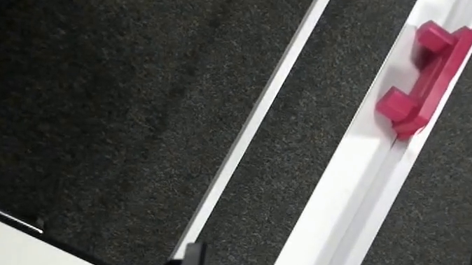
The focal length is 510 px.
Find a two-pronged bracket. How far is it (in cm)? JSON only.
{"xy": [439, 83], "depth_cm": 56.7}
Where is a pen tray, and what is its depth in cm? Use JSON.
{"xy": [332, 232], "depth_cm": 56.0}
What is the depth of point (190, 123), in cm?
111.6
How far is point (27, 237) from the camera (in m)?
0.378
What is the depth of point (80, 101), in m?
1.014
